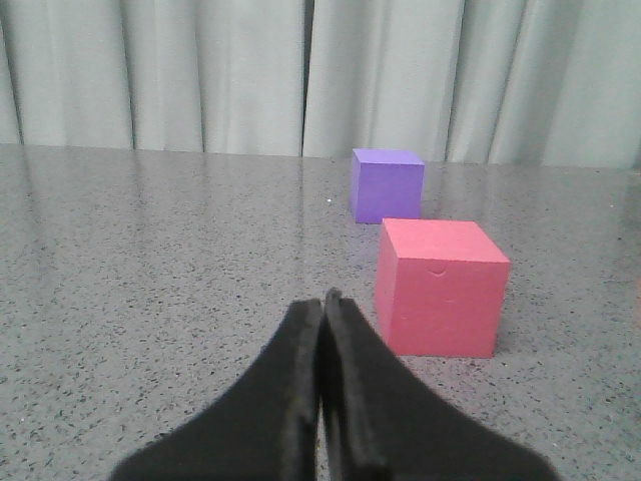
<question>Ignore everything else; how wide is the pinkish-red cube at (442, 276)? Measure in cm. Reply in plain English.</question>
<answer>Edge to edge, the pinkish-red cube at (442, 276) spans 7.6 cm.</answer>
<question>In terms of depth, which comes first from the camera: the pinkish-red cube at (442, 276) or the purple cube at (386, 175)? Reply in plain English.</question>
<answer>Between the pinkish-red cube at (442, 276) and the purple cube at (386, 175), the lens is nearest to the pinkish-red cube.</answer>
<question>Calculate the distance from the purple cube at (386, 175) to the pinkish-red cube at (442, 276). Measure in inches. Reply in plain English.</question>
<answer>Measured in 3D, the distance from the purple cube at (386, 175) to the pinkish-red cube at (442, 276) is 8.2 in.</answer>
